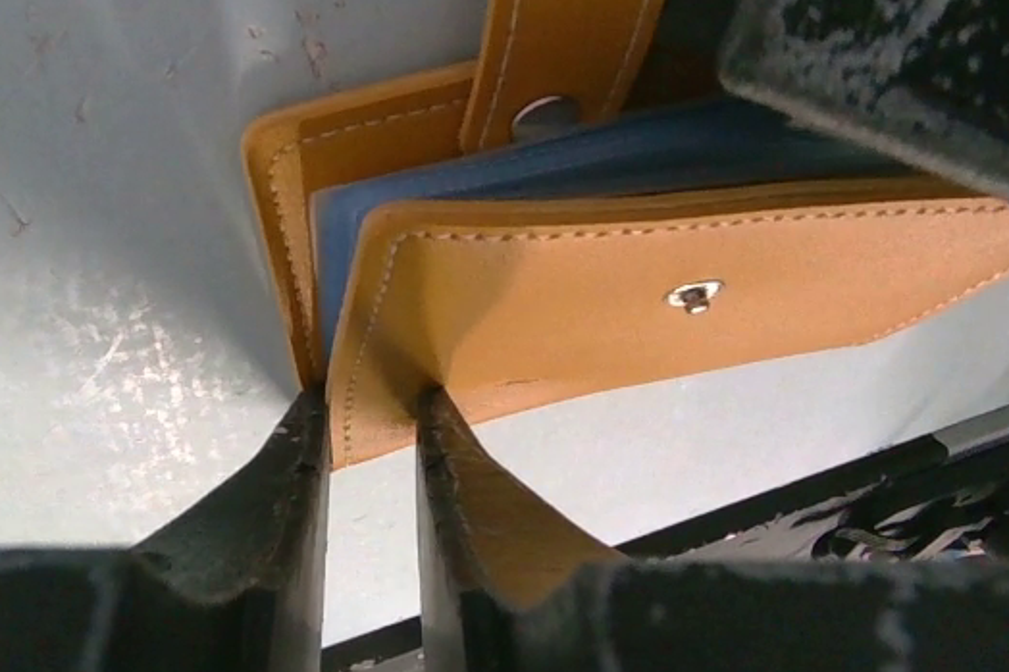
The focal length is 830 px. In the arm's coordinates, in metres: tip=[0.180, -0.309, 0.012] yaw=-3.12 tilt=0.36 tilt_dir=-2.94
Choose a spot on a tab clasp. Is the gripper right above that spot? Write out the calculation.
Tab clasp: at (574, 12)
Where the gripper would land: (376, 407)
Offset right in the image ≈ 0.025 m
Offset up in the image ≈ 0.072 m
Image right, in the arm's axes = (cos(yaw), sin(yaw)) = (cos(-3.12), sin(-3.12)) = (-1.000, -0.022)
Image up, in the arm's axes = (-sin(yaw), cos(yaw)) = (0.022, -1.000)
Move = offset right * image right + offset up * image up = 0.025 * (-1.000, -0.022) + 0.072 * (0.022, -1.000) = (-0.023, -0.073) m
Goal = tip + move = (0.180, -0.309) + (-0.023, -0.073) = (0.157, -0.382) m
Distance to move = sqrt((-0.023)^2 + (-0.073)^2) = 0.077 m
Lined up (within 0.02 m)? 0.077 >= 0.02, so no
